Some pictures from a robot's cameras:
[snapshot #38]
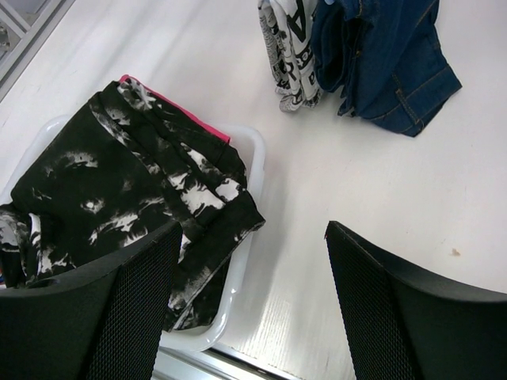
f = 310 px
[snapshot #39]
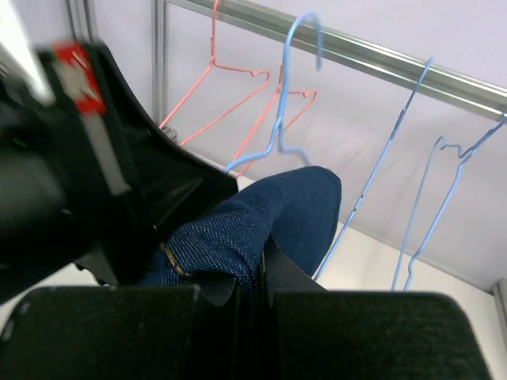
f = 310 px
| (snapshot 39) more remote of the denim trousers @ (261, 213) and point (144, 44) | point (144, 44) |
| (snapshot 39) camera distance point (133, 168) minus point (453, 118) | -0.52 metres |
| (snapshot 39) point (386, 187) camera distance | 0.78 metres |
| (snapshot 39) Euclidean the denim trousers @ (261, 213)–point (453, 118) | 0.68 metres |
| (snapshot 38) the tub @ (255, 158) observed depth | 0.37 metres |
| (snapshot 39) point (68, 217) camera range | 0.10 metres |
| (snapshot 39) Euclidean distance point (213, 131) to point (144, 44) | 0.29 metres |
